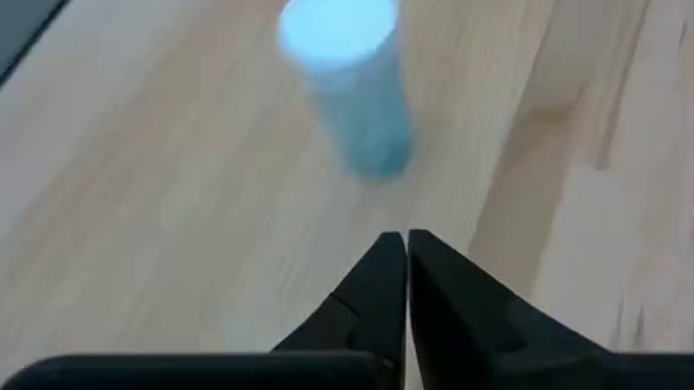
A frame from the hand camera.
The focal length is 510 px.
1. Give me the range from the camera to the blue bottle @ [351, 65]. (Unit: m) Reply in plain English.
The z-distance from the camera to the blue bottle @ [351, 65] is 0.104 m.
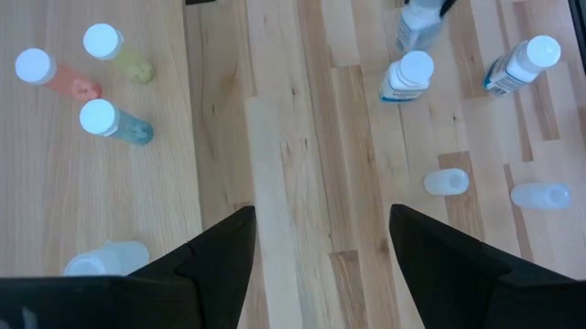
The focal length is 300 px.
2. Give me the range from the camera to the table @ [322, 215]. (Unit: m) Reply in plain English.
The z-distance from the camera to the table @ [322, 215] is 0.412 m.
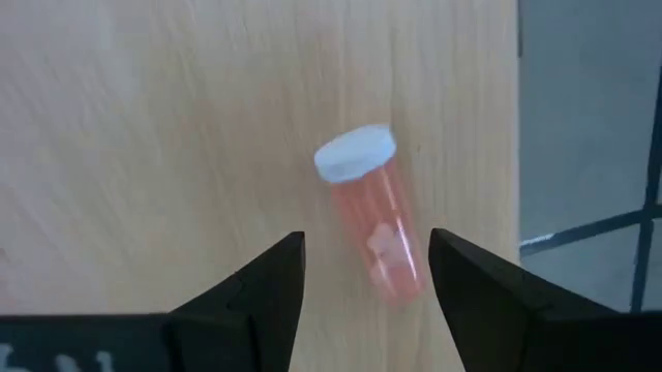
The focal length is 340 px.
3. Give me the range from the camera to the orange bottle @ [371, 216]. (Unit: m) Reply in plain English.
The z-distance from the camera to the orange bottle @ [371, 216] is 0.128 m.
